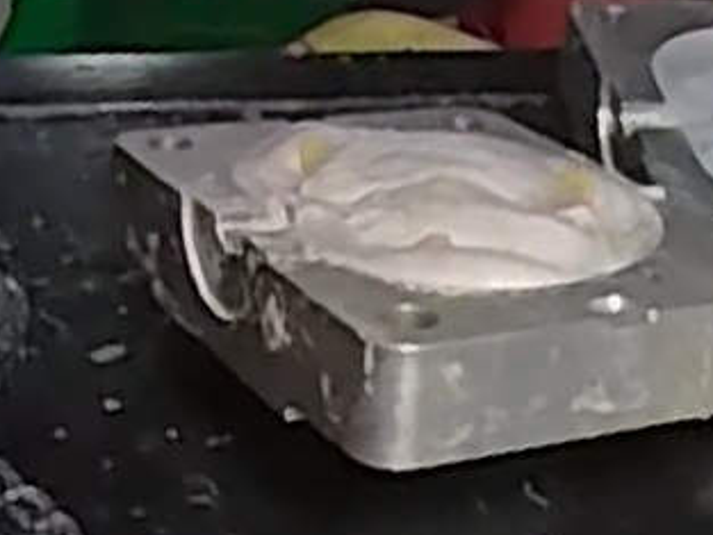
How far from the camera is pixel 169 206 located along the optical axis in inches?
15.28

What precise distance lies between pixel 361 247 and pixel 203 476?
0.064 metres

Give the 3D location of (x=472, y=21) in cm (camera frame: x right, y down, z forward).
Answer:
(6.1, -13.0, 91.5)

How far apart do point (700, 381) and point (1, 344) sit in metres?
0.160

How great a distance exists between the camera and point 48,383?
407mm

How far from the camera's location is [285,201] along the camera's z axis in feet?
1.252

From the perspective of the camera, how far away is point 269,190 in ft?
1.269

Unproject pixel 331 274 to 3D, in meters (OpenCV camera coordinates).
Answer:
(-0.005, 0.001, 0.348)

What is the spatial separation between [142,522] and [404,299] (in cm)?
8.1

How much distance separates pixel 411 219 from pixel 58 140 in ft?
0.494

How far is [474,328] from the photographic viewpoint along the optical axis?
1.068 feet

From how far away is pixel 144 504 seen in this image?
14.73 inches

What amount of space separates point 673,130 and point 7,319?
0.177m

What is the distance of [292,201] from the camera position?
380mm

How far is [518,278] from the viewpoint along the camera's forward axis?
1.153ft

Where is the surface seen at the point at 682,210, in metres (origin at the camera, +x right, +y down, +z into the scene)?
(0.076, -0.013, 0.407)

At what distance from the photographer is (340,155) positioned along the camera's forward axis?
1.314 ft

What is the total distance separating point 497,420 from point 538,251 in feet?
0.152
